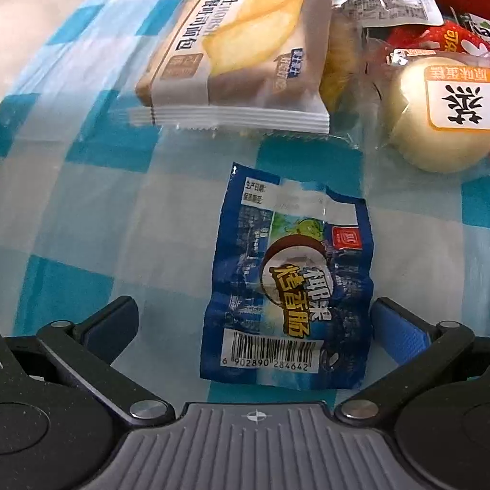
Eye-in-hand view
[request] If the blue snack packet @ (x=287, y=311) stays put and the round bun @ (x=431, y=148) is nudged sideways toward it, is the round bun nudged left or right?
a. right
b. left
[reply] b
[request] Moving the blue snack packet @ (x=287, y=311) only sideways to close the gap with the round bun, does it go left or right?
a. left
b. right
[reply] b
